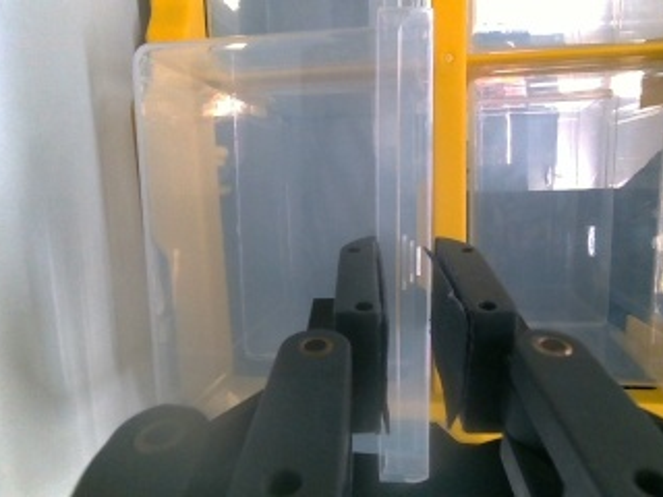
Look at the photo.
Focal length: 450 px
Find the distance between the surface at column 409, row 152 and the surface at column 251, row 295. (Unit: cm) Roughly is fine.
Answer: about 11 centimetres
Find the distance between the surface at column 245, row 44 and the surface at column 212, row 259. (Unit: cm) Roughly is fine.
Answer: about 8 centimetres
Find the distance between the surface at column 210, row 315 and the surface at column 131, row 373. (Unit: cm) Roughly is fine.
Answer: about 3 centimetres
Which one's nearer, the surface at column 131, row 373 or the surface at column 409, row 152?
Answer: the surface at column 409, row 152
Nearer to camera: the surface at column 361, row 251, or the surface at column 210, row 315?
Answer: the surface at column 361, row 251
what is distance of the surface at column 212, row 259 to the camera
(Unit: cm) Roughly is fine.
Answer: about 17 centimetres
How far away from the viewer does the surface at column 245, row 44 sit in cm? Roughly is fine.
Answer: about 11 centimetres
